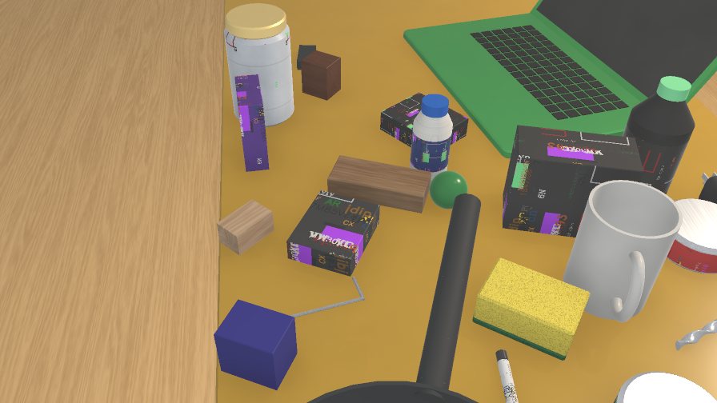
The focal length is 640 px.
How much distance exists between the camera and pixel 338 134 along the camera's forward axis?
0.834 meters

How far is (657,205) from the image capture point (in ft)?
1.944

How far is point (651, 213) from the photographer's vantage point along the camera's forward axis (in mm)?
601

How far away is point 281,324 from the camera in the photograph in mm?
533

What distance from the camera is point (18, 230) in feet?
5.645

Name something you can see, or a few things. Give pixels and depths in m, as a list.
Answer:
- box (252, 122): 0.729 m
- ball (447, 189): 0.697 m
- block (380, 183): 0.717 m

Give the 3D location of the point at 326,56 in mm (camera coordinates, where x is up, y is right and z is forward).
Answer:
(201, -45, 889)

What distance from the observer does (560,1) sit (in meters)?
1.051

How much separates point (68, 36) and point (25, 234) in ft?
3.903

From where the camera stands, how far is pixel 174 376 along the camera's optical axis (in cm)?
138.3

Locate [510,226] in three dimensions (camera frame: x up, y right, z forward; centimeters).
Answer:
(-2.7, 16.5, 69.8)

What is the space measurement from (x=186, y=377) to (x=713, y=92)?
2.057 m

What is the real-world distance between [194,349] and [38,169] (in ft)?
2.887

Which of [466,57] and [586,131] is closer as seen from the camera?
[586,131]

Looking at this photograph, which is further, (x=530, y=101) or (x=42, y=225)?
(x=42, y=225)

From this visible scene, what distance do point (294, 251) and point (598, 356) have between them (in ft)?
0.991

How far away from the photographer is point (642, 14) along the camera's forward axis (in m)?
0.917

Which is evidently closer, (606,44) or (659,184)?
(659,184)
